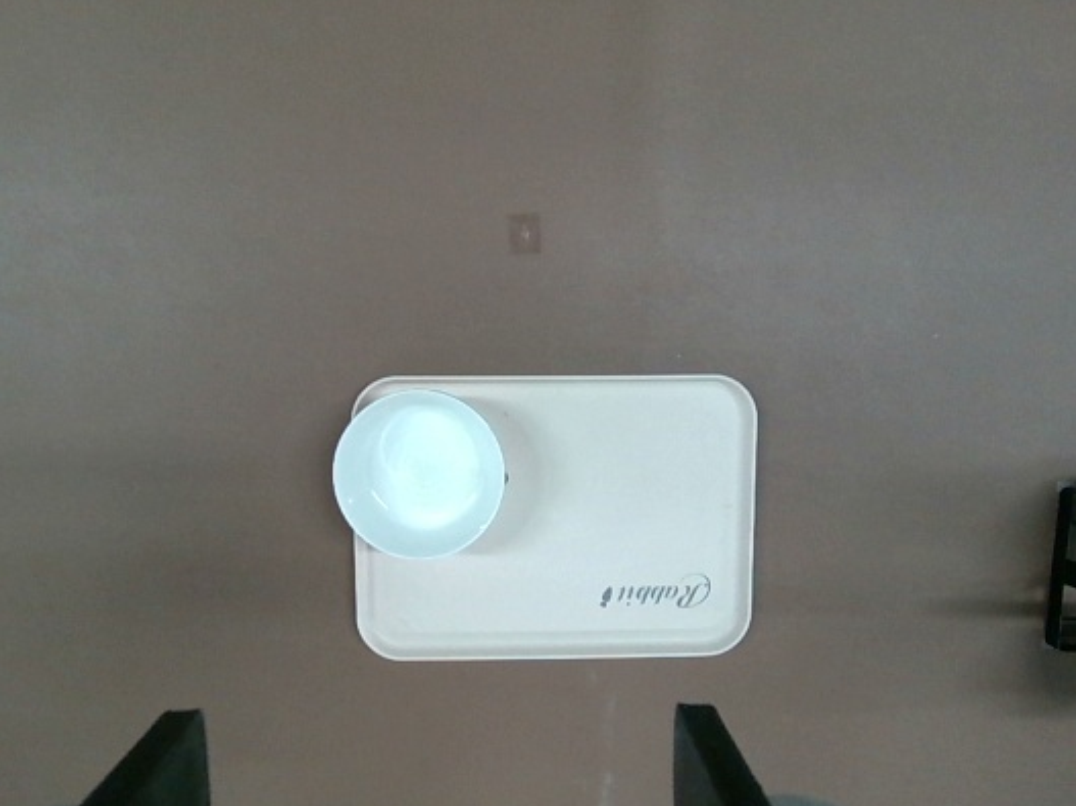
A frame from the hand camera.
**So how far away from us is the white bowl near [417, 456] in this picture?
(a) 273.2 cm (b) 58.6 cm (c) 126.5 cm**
b

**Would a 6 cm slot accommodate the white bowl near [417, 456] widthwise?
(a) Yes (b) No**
b

